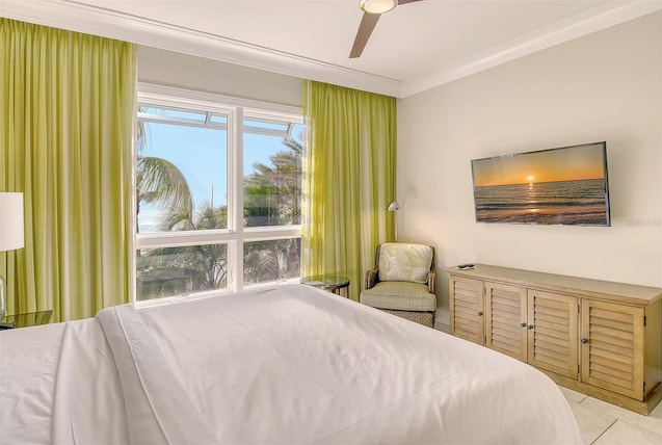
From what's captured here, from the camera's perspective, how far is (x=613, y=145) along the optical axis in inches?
112

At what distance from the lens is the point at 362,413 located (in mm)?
1041

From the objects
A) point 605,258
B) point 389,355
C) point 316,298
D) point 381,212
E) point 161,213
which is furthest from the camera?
point 381,212

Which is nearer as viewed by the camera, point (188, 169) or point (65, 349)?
point (65, 349)

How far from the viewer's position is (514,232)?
11.6 feet

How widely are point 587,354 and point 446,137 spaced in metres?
2.46

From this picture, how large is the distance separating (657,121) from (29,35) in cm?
456

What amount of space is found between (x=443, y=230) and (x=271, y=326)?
2.92 meters

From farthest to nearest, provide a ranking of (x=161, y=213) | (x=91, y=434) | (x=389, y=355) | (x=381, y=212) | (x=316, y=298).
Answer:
(x=381, y=212) → (x=161, y=213) → (x=316, y=298) → (x=389, y=355) → (x=91, y=434)

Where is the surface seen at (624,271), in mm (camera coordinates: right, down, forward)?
(2215, 373, 2821)

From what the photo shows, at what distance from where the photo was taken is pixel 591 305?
2586mm

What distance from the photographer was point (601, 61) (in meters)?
2.90

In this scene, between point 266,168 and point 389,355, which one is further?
point 266,168

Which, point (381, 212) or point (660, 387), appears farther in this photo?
point (381, 212)

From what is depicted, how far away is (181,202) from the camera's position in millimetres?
3543

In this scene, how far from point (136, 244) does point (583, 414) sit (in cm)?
357

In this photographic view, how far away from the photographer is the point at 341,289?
423 centimetres

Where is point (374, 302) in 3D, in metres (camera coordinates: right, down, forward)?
(0.43, 0.79, 3.72)

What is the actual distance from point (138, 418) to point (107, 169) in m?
2.58

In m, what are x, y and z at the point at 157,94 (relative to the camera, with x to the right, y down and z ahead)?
(-1.52, -1.13, 3.28)

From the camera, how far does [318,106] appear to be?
4086mm

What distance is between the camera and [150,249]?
3.36 metres

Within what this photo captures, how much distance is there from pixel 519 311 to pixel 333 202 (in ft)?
6.97
